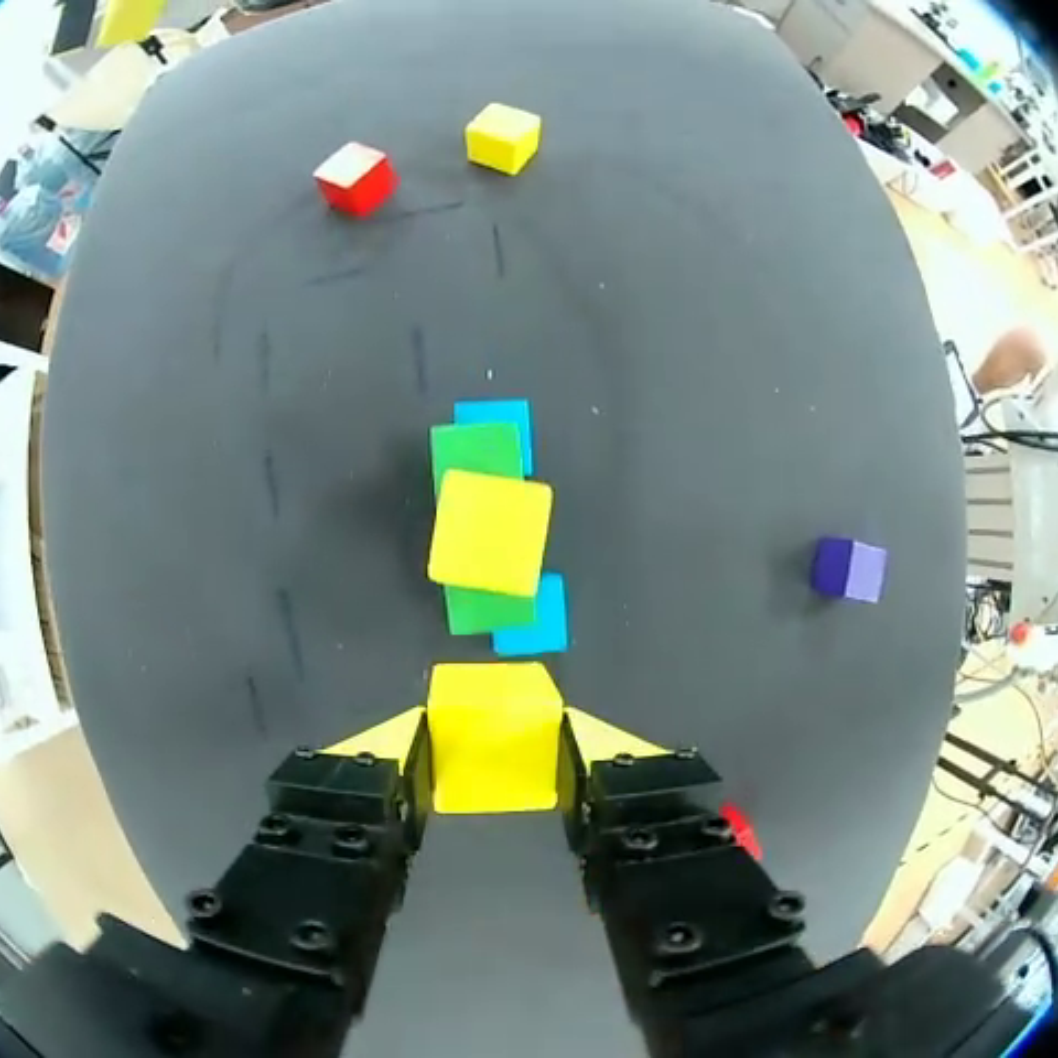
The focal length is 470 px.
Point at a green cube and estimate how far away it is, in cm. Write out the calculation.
Position in the image: (474, 611)
Edge pixels: (446, 610), (534, 610)
Size in the image = 534 - 446 = 88 px
Real size: about 3.0 cm
Depth = focal length * real size / size in the image = 470 * 3.0 / 88 = 16.0 cm
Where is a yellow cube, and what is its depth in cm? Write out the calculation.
Position in the image: (494, 519)
Edge pixels: (481, 590), (498, 477)
Size in the image = sqrt((498 - 481)^2 + (590 - 477)^2) = 114 px
Real size: about 3.1 cm
Depth = focal length * real size / size in the image = 470 * 3.1 / 114 = 12.8 cm
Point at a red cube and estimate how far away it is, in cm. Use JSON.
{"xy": [355, 177], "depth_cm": 17.7}
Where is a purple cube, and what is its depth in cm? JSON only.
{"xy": [851, 567], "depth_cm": 18.2}
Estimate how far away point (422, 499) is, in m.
0.214
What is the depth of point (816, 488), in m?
0.210
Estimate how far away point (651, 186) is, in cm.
20.4
